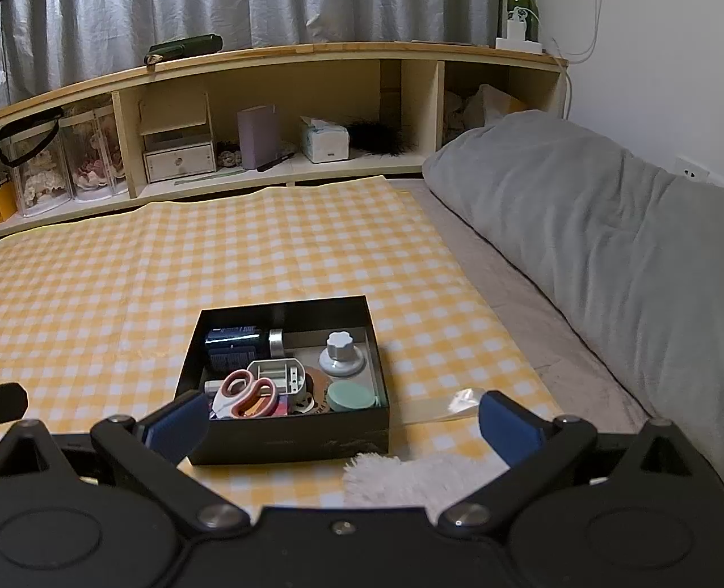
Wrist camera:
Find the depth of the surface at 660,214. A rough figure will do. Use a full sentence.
The surface at 660,214 is at a depth of 514 millimeters.
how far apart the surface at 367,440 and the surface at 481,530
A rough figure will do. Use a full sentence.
Going straight from the surface at 367,440 to the surface at 481,530 covers 326 millimeters.
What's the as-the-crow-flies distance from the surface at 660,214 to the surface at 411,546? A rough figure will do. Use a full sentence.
The 3D distance between the surface at 660,214 and the surface at 411,546 comes to 662 millimeters.
